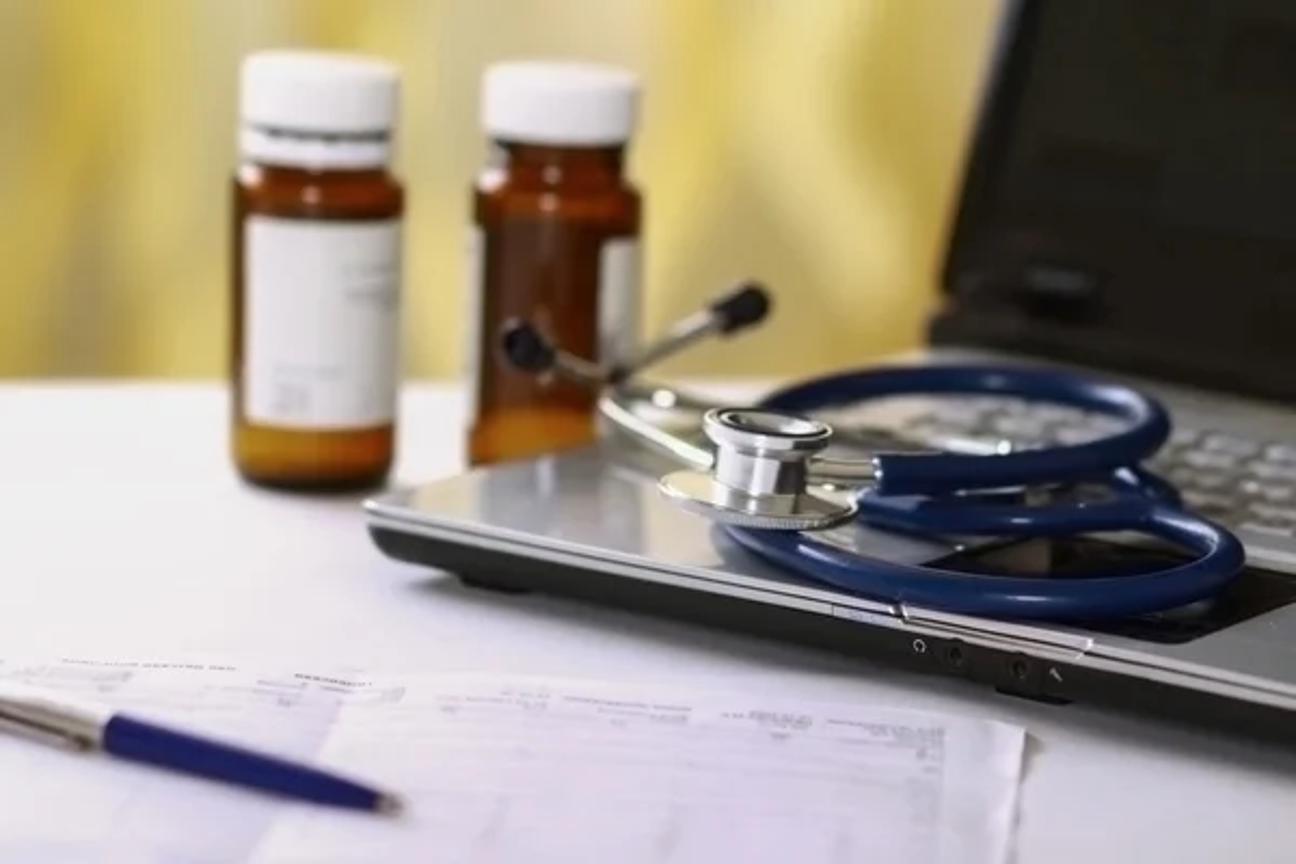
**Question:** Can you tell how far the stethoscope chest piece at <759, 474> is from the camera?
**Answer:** Depth: 73.1 cm.

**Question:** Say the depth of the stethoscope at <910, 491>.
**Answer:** It's roughly 74.5 cm from the lens.

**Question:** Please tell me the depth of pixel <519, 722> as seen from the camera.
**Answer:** About 68.6 cm from the camera.

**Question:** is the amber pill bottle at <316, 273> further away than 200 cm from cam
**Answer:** Nope.

